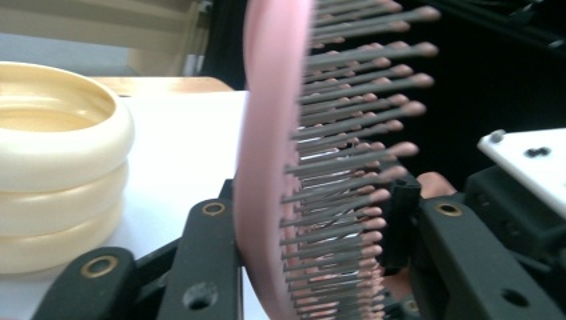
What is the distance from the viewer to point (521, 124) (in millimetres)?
929

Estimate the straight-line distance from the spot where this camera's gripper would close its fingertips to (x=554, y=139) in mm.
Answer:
119

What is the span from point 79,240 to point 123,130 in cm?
7.9

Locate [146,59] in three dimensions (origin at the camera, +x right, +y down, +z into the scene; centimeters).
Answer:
(-87.7, -64.7, 184.9)

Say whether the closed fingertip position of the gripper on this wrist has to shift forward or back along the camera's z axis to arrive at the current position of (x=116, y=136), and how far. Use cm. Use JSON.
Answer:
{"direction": "forward", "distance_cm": 5.6}

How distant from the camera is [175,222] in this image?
0.25 meters

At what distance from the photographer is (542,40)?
2.796ft

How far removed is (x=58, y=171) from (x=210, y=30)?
1.48 meters

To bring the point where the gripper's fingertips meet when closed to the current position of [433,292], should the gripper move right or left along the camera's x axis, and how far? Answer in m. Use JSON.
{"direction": "right", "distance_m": 0.028}

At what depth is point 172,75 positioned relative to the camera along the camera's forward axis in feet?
5.96

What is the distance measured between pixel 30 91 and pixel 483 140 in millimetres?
273

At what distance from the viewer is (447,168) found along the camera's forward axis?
3.544ft

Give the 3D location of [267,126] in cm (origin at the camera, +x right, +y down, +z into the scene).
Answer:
(-0.3, -0.7, 5.6)

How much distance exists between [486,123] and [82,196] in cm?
115.5

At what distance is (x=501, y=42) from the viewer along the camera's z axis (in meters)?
0.90

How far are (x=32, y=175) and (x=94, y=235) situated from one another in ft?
0.22

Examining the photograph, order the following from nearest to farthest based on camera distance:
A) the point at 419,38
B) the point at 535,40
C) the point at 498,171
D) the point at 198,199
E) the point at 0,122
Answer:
the point at 498,171, the point at 0,122, the point at 198,199, the point at 535,40, the point at 419,38

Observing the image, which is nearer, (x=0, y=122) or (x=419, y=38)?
(x=0, y=122)

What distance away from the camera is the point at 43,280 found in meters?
0.18

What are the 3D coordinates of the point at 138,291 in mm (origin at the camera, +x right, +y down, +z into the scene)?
(-31, 28, 61)

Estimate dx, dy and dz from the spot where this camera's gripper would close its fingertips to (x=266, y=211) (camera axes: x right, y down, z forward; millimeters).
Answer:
(-13, 9, -51)

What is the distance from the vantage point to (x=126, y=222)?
23.4cm

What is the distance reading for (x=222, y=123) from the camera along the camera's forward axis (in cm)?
43.4

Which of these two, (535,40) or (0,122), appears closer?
(0,122)

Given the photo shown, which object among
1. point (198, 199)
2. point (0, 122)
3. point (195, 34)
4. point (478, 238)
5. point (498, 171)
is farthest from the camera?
point (195, 34)

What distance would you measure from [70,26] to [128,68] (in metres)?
0.74

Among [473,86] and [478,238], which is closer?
[478,238]
